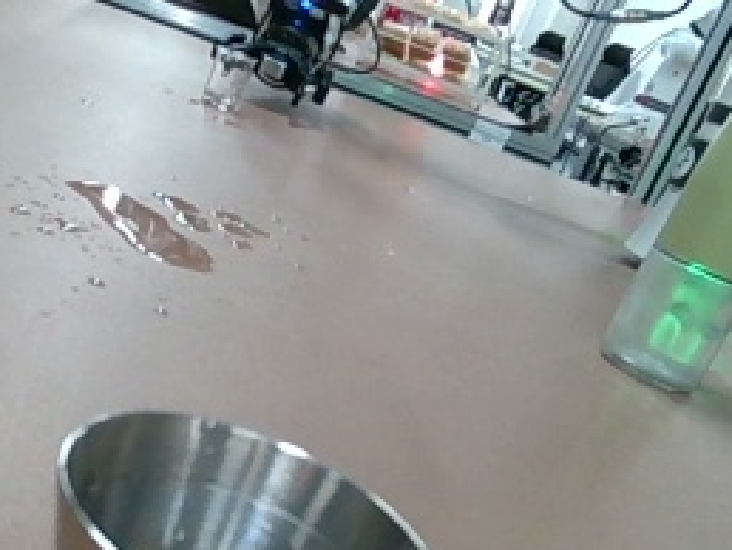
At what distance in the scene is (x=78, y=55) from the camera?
1.205m

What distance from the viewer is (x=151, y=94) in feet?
3.736

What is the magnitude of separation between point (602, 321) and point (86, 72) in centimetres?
57.4

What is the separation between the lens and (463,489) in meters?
0.477

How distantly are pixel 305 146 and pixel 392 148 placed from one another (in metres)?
0.283

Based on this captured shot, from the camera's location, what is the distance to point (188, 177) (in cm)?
84.8

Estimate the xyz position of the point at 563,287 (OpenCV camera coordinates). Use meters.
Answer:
(0.167, 0.013, 0.992)

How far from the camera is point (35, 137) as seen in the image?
30.56 inches

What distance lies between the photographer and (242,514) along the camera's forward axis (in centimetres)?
14.4

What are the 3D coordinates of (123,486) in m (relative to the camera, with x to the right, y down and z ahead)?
(-0.031, 0.027, 0.136)

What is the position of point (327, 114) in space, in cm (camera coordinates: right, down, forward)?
(-5.6, -21.4, 152.1)

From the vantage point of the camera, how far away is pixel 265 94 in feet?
4.843

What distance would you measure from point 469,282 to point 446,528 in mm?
455

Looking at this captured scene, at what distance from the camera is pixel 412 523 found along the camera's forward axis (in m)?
0.425

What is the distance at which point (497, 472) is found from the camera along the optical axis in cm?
51.2

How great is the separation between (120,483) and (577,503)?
411 mm
